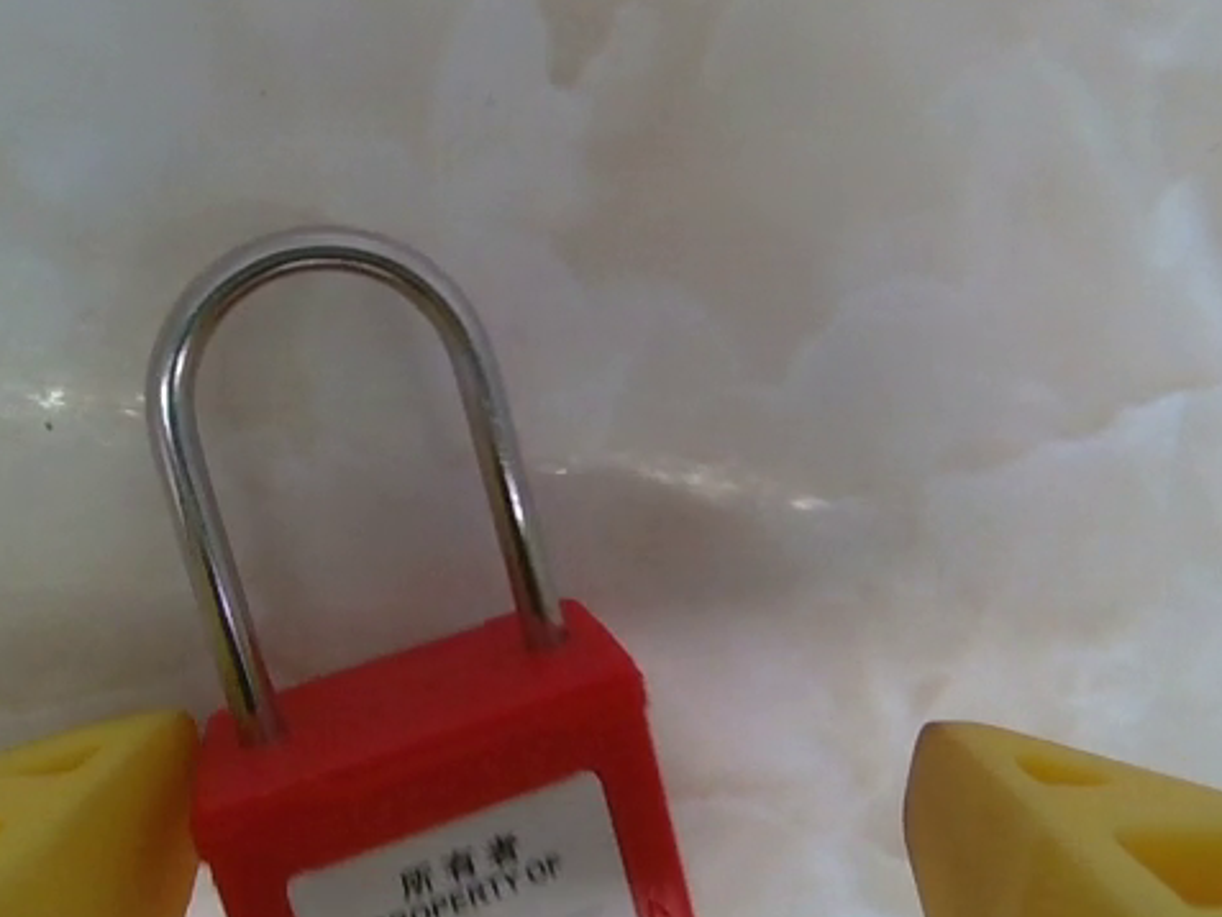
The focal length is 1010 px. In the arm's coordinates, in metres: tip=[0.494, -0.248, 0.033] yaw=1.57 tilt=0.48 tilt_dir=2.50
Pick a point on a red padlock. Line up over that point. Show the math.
Red padlock: pixel (429, 800)
Where the gripper would land: (557, 768)
Gap right in the picture ≈ -0.014 m
Gap up in the picture ≈ 0.002 m
Picture right, in the arm's axes = (cos(yaw), sin(yaw)) = (cos(1.57), sin(1.57)) = (0.001, 1.000)
Picture up, in the arm's axes = (-sin(yaw), cos(yaw)) = (-1.000, 0.001)
Move = gap right · picture right + gap up · picture up = -0.014 · (0.001, 1.000) + 0.002 · (-1.000, 0.001) = (-0.002, -0.014) m
Goal = tip + move = (0.494, -0.248) + (-0.002, -0.014) = (0.492, -0.262) m
Length of the move = √((-0.002)² + (-0.014)²) = 0.014 m
Lined up before moving (within 0.02 m)? 0.014 < 0.02, so yes
